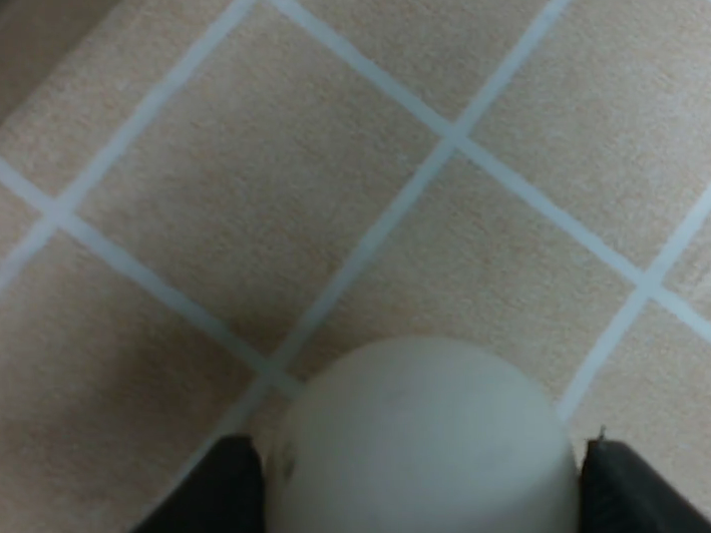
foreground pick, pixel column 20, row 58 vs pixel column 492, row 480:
Pixel column 492, row 480.
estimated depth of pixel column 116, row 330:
13.3 cm.
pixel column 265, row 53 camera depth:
14.5 cm.
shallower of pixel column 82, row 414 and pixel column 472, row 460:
Pixel column 472, row 460.
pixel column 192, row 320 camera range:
13.4 cm.
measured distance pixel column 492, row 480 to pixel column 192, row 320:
5.4 cm.
